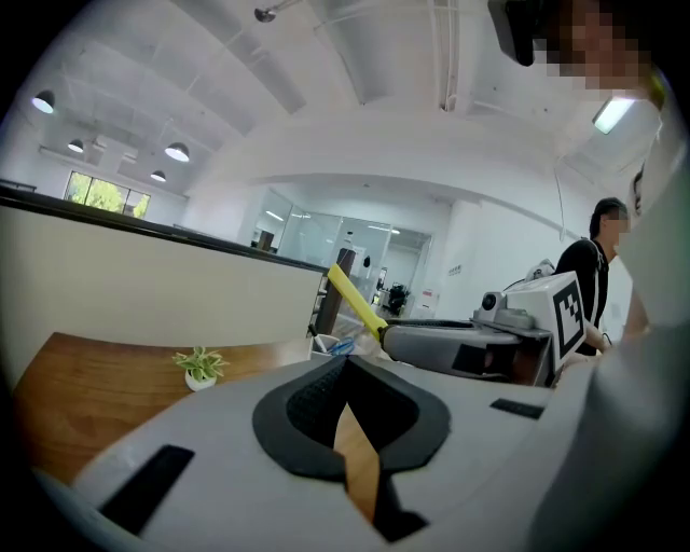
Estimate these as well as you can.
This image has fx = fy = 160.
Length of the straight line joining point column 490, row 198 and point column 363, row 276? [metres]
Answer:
2.70 m
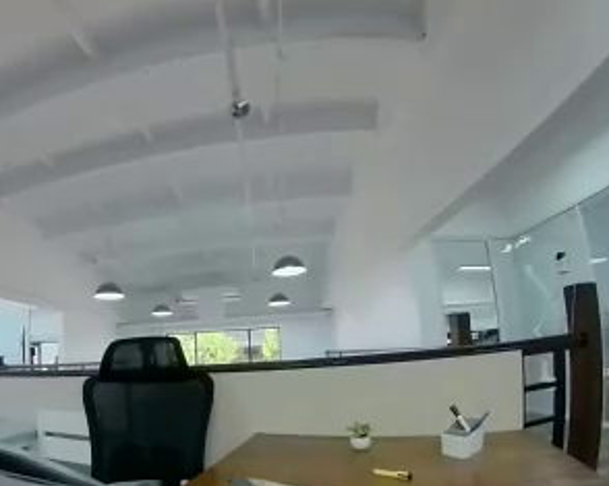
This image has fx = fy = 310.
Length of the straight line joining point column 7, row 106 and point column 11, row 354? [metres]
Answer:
4.31 m
